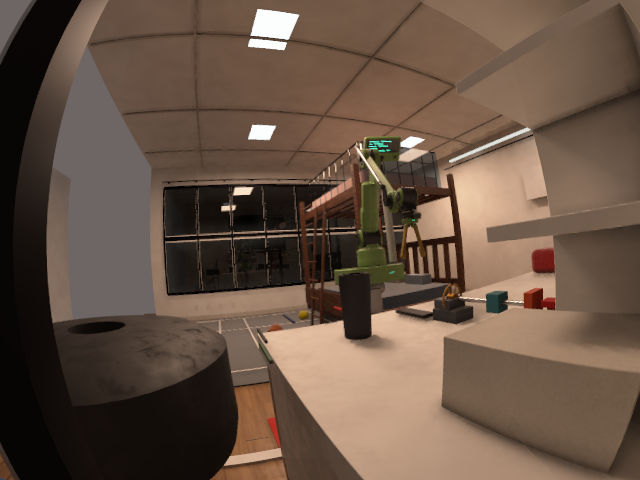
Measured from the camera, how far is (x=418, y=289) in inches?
135.32

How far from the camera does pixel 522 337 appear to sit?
0.301m

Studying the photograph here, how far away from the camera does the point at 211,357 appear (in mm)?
365

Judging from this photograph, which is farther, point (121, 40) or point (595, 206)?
point (121, 40)

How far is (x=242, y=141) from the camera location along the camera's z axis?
14.454 ft

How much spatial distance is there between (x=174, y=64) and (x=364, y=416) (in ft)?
10.422

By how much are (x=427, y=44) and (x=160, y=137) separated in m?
3.931

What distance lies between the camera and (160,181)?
491.4 centimetres

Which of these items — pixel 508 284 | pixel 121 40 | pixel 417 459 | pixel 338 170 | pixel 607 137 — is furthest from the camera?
pixel 338 170

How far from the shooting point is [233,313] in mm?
5217

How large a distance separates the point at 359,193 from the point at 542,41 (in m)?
2.770

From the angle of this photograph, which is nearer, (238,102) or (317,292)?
(238,102)

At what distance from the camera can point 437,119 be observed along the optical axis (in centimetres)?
398.4

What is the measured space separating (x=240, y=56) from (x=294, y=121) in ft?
5.453

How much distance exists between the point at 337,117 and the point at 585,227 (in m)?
4.069

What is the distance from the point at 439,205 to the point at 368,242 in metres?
5.177

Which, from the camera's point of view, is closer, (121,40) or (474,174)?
(121,40)

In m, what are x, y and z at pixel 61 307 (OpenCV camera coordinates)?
(-5.087, 1.328, 3.694)

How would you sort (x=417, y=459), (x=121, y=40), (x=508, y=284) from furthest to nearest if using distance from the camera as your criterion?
(x=121, y=40), (x=508, y=284), (x=417, y=459)

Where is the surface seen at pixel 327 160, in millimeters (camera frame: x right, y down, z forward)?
(160, -1700, 5799)

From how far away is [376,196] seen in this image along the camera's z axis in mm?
1629

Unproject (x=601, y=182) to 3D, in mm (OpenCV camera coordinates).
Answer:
(565, -115, 346)

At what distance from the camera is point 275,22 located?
1.906 metres
